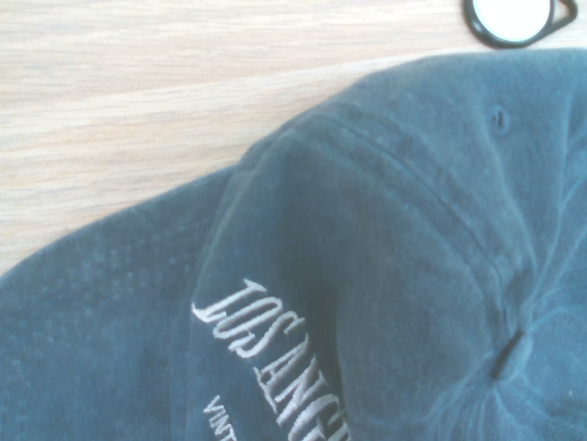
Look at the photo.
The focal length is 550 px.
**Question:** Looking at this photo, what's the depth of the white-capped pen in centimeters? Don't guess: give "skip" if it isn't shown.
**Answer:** skip

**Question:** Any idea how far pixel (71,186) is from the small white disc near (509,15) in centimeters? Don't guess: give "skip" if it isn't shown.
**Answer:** 15.9cm.

